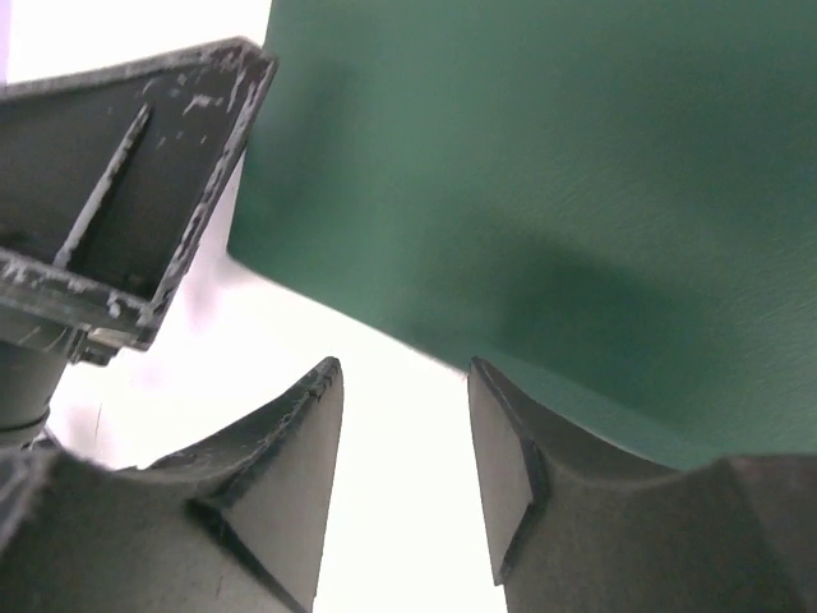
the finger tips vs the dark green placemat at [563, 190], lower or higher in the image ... lower
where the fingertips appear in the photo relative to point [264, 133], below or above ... below
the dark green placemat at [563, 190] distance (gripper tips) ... 7 centimeters
